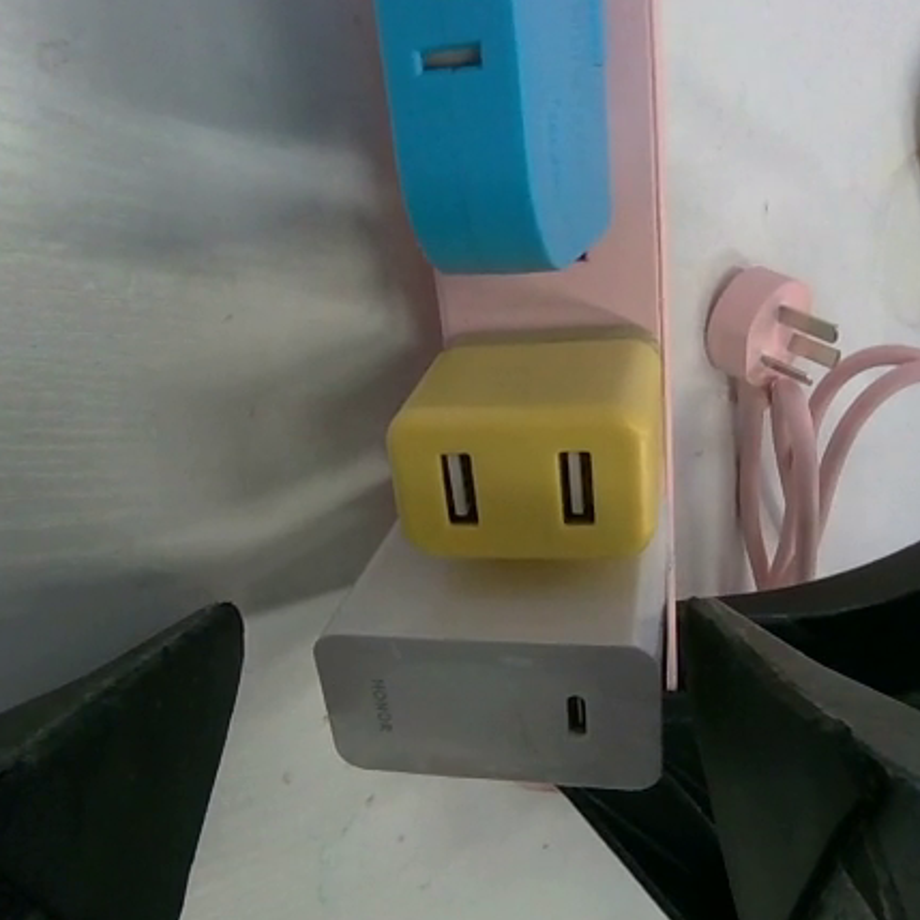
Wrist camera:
In the direction the fingers point, how far is the plug located at (760, 329) ahead of the jaws? Use a full sentence. Along where the gripper points, the separation between its tips and the plug located at (760, 329) is 127 millimeters.
How far are the gripper fingertips from the yellow adapter located at (526, 438)? Use a full sentence. The yellow adapter located at (526, 438) is located 43 millimeters from the end effector's fingertips.
Guess how far the blue adapter located at (492, 39) is from the lens. Use a full sentence. The estimated depth of the blue adapter located at (492, 39) from the camera is 94 millimeters.
What's the lateral misalignment of the blue adapter located at (492, 39) relative to the jaws? Use a full sentence. The horizontal offset in the image from the tool tip to the blue adapter located at (492, 39) is 6 millimeters to the right.
What side-to-side motion aligns the claw with the plug located at (760, 329)? Use a full sentence. The left-right offset of the plug located at (760, 329) with respect to the end effector is 88 millimeters to the right.
Estimate how far the white adapter located at (498, 672) sits to the left or right of the gripper tips. Use a full sentence. The side-to-side move that centers the gripper on the white adapter located at (498, 672) is 6 millimeters to the right.
